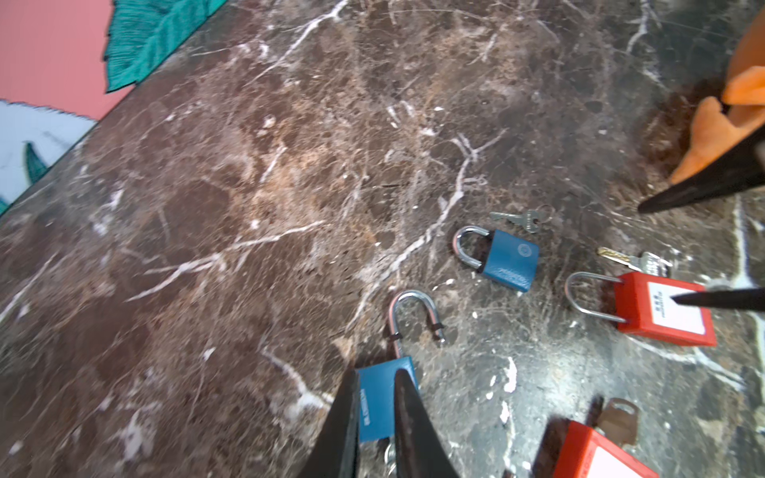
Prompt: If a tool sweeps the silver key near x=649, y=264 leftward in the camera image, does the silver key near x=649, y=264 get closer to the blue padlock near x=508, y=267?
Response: yes

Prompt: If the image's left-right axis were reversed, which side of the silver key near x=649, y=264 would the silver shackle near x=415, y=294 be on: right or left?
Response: right

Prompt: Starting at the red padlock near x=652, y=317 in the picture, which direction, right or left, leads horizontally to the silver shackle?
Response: left

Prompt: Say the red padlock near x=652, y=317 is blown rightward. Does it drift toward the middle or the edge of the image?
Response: the edge

